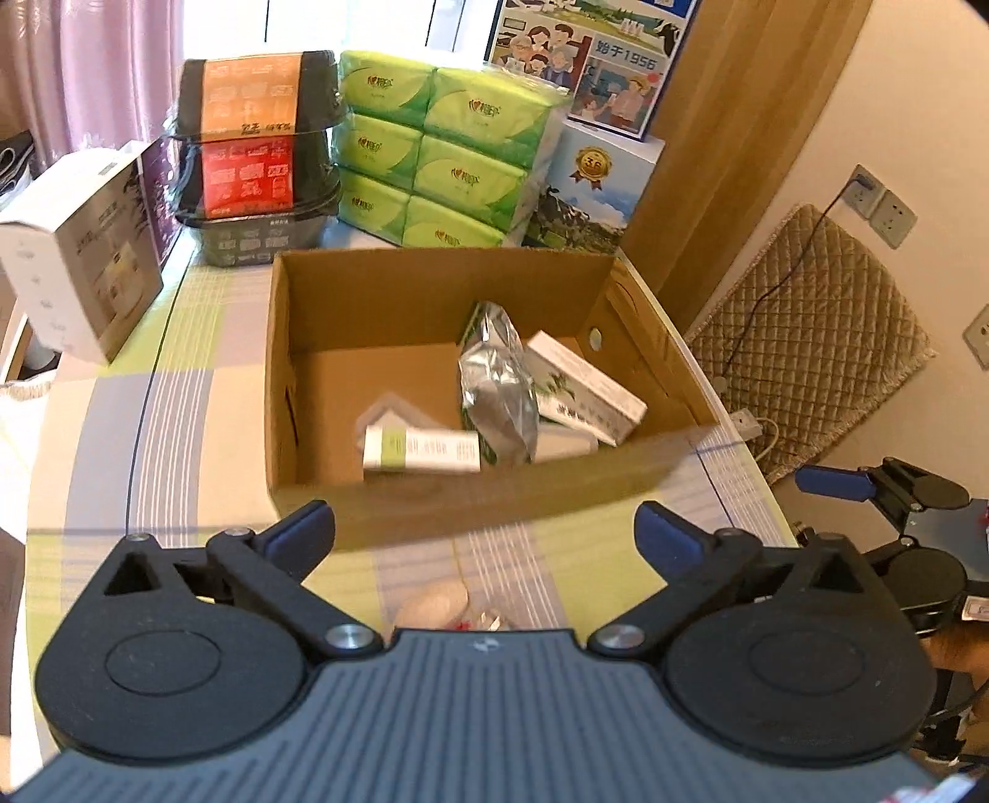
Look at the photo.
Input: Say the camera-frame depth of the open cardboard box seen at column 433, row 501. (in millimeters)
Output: 292 millimeters
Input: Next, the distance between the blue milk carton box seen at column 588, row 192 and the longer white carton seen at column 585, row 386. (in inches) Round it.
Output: 11 inches
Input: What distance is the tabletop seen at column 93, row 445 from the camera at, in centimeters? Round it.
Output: 32 centimeters
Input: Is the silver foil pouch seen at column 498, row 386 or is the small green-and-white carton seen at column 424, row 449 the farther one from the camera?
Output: the silver foil pouch
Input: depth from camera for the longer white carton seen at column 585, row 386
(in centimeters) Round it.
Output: 42 centimeters
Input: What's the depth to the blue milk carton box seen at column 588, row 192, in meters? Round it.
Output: 0.54 meters
